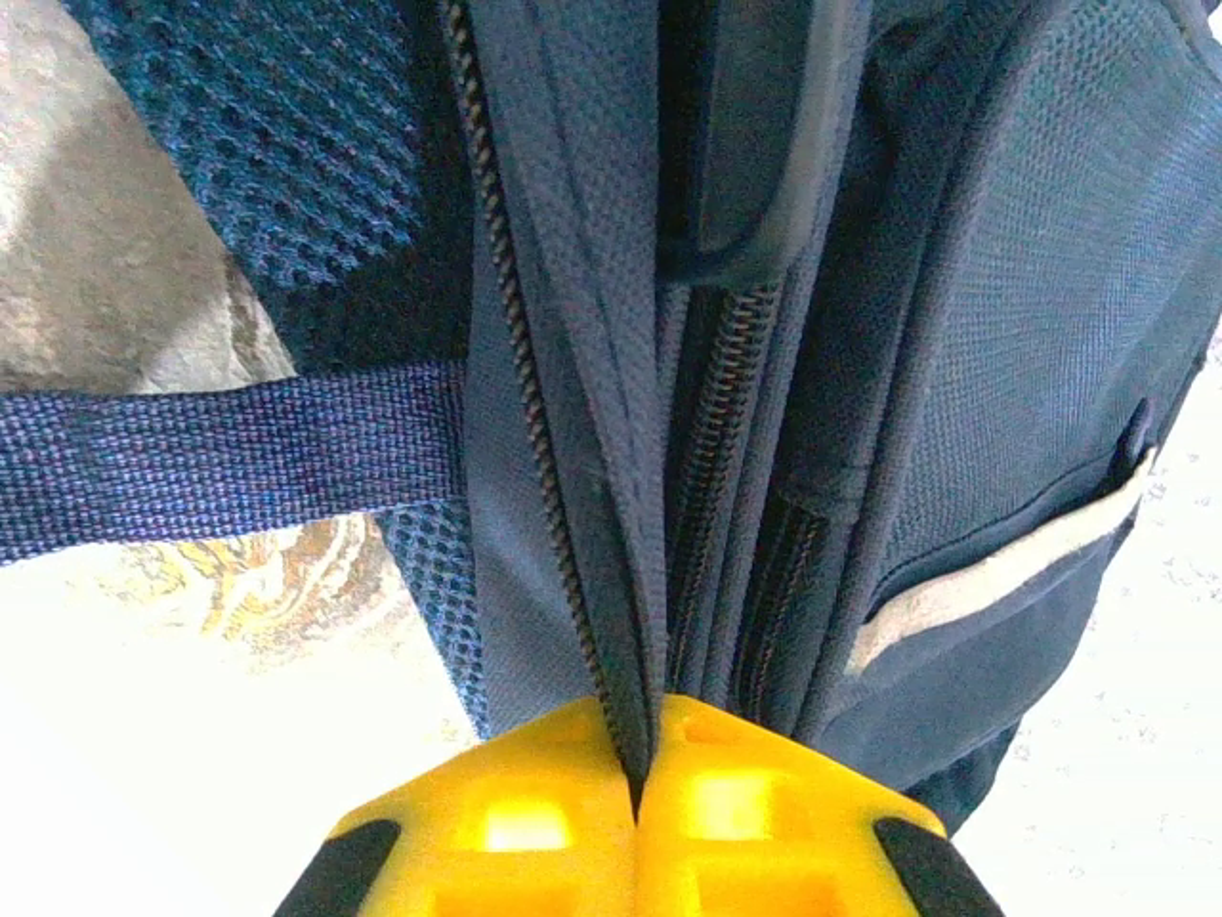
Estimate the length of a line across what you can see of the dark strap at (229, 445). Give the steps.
Actual size ≈ 2.2 cm
Opposite edges: (225, 392), (236, 533)
Size in the image = √((236 - 225)² + (533 - 392)²) = 141 px
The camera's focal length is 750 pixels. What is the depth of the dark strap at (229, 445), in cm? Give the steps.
Depth = focal length × actual size / size in the image = 750 × 2.2 / 141 = 11.7 cm
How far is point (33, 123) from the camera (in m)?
0.09
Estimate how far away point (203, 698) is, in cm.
13.1
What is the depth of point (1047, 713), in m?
0.58
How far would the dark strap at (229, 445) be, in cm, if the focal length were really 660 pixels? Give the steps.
Depth = focal length × actual size / size in the image = 660 × 2.2 / 141 = 10.3 cm
